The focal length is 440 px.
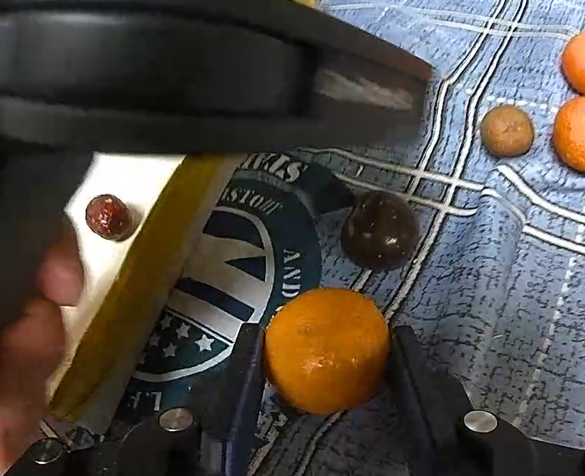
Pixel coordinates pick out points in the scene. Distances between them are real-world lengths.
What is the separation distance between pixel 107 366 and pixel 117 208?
3.14 inches

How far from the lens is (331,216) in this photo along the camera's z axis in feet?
0.567

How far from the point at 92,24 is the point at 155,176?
194 millimetres

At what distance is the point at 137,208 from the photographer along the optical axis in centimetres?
21.0

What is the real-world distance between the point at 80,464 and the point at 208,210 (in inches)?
5.17

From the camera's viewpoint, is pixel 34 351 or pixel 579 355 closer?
pixel 34 351

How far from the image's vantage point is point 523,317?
0.127 meters

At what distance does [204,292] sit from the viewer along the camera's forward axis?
167 mm

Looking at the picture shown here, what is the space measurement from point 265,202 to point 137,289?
0.217ft

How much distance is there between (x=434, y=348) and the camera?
0.422ft

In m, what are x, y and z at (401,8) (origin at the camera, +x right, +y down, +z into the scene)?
(0.072, -0.155, 0.263)

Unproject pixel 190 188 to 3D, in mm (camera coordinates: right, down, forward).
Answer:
(-41, -19, 171)

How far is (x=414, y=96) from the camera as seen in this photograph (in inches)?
2.68

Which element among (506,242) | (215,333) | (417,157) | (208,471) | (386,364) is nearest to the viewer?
(208,471)

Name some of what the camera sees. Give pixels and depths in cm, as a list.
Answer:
- dark round fruit [379,229]: 14.5 cm
- red date [109,216]: 18.7 cm

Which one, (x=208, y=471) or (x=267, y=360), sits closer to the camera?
(x=208, y=471)

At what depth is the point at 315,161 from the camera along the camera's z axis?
195mm

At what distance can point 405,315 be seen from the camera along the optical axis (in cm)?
14.0
